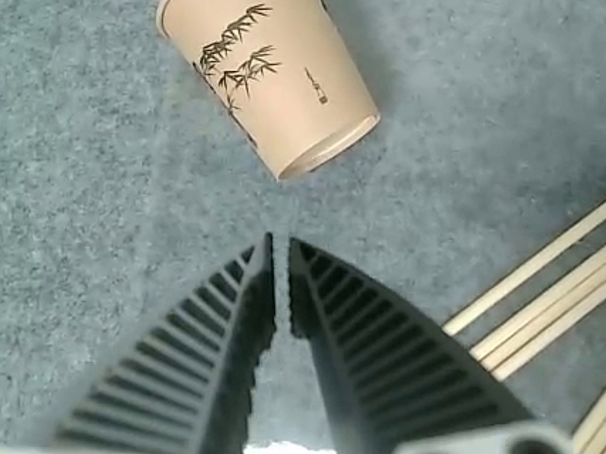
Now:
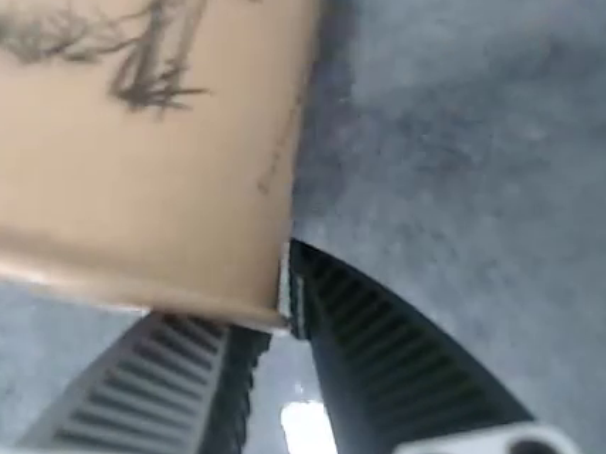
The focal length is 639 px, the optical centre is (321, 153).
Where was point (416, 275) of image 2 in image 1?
[394, 12]
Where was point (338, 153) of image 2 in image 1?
out of view
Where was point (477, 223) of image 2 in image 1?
out of view
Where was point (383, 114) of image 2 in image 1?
out of view
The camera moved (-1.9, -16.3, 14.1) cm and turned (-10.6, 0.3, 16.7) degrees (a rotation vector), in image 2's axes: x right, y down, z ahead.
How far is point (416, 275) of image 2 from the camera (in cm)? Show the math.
Same point in image 1: (394, 12)
Lens distortion: small
Without the rotation = (394, 12) rotated by (10.6, -0.3, -16.7) degrees = (331, -133)
Shift in y = -133 - 275 = -408 px
Pixels from centre = -133 - 153 = -286 px
Depth = (focal length * move down - pixels from centre * move ahead) / shift = (639 * (-16.3) - (-286) * 14.1) / (-408) = (-10415.7 - (-4032.6)) / (-408) = -6383.1 / (-408) = 15.6 cm
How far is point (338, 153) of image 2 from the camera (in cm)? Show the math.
Same point in image 1: out of view, so can't triangulate
Depth ~ 15.9 cm
